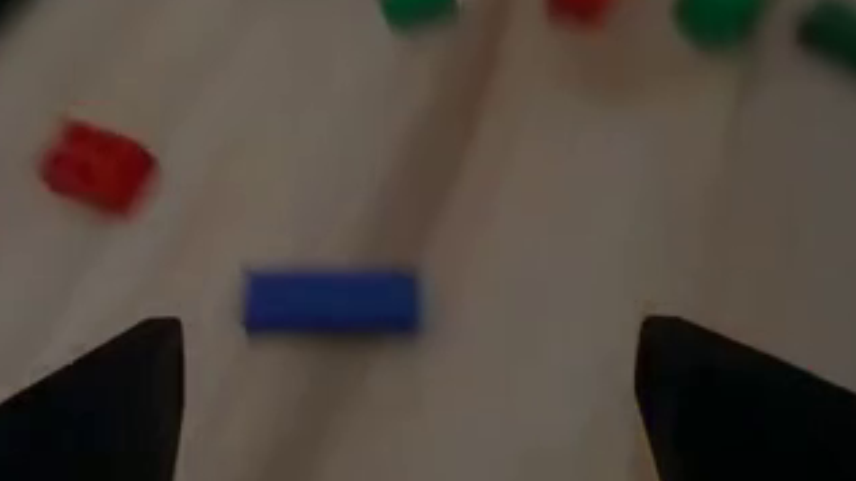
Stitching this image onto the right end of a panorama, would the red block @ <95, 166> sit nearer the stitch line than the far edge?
yes
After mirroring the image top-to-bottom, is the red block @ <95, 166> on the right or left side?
left
